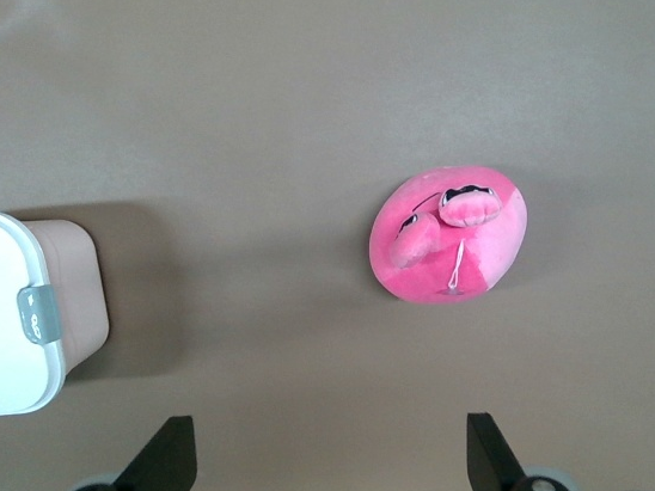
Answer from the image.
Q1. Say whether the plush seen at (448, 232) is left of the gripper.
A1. no

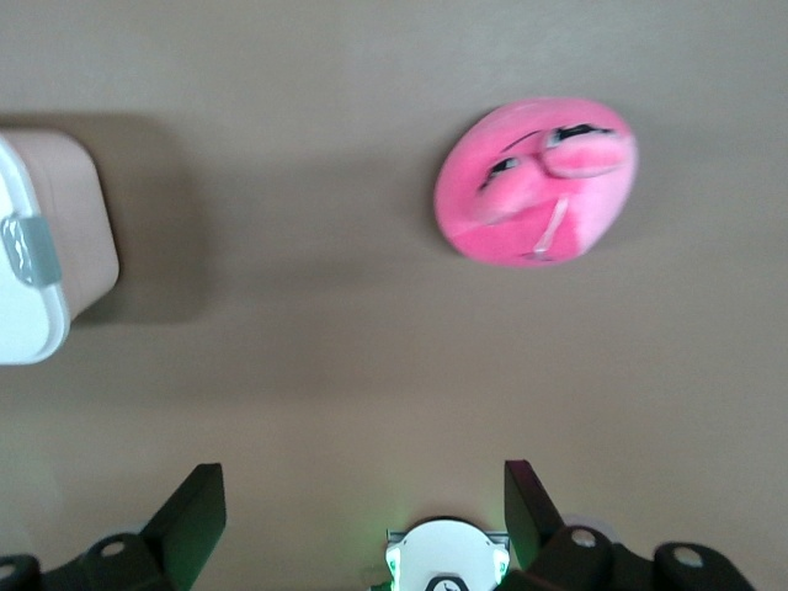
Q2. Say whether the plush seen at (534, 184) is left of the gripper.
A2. no

